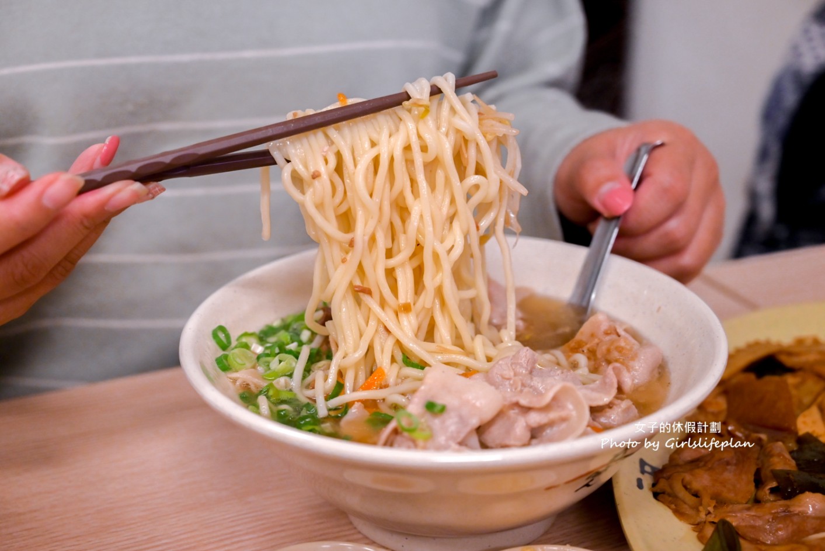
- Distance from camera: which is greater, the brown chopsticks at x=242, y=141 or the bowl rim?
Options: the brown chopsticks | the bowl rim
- the brown chopsticks
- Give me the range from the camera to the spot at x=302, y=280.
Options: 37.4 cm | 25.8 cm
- 37.4 cm
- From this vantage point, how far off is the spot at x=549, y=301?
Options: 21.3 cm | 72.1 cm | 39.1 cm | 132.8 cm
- 39.1 cm
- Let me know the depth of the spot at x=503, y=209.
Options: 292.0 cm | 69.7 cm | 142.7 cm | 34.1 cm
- 34.1 cm
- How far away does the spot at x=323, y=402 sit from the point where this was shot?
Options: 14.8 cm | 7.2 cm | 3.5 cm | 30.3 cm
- 30.3 cm
